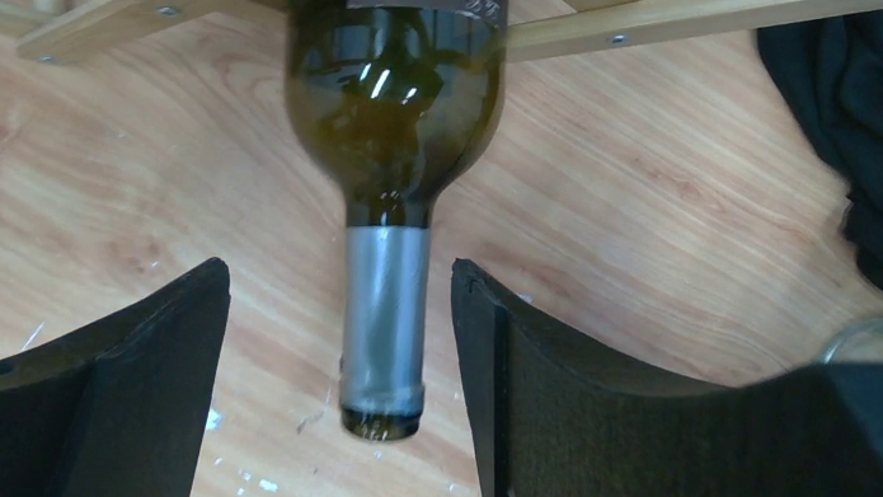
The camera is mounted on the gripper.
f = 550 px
> If I add a logo on one half, which half makes it overlap the part of the black cloth located at (831,57), right or left?
right
> Which half of the photo, left or right, would you crop off to get rid of the part of the black cloth located at (831,57)?
right
